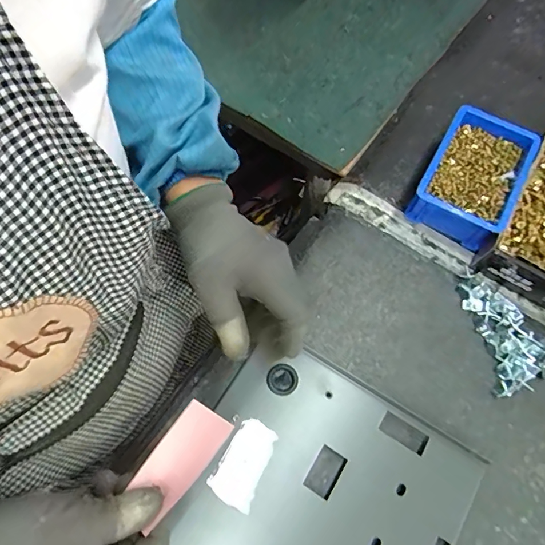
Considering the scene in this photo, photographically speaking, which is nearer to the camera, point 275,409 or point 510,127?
point 275,409

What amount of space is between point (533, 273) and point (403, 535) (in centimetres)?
28.1

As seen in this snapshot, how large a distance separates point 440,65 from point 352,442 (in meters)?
0.51

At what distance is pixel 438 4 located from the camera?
2.009ft

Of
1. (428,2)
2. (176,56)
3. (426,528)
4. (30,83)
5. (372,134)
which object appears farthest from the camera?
(428,2)

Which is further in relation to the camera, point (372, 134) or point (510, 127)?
point (372, 134)

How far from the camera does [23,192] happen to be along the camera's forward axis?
0.525 ft

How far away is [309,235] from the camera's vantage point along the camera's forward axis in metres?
0.48

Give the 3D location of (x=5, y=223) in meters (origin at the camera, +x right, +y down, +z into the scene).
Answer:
(-0.101, -0.018, 0.157)

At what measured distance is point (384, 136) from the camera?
540 millimetres

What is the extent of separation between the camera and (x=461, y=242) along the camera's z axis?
48.3 cm

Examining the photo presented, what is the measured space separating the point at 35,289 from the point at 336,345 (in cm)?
31.6

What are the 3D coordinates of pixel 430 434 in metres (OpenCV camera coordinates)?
(0.148, 0.152, 0.396)

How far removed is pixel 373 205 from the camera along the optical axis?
0.50 meters

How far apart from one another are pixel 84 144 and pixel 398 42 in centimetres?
56.2

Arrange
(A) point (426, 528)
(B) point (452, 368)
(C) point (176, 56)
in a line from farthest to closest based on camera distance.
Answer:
(B) point (452, 368), (A) point (426, 528), (C) point (176, 56)

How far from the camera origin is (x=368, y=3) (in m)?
0.63

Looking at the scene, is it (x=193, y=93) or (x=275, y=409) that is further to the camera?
(x=275, y=409)

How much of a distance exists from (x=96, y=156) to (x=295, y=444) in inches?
12.40

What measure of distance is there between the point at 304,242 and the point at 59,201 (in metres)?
0.33

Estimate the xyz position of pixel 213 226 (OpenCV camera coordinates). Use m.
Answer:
(-0.047, -0.036, 0.330)

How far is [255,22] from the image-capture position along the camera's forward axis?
60.6 cm

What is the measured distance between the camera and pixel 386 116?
21.74 inches
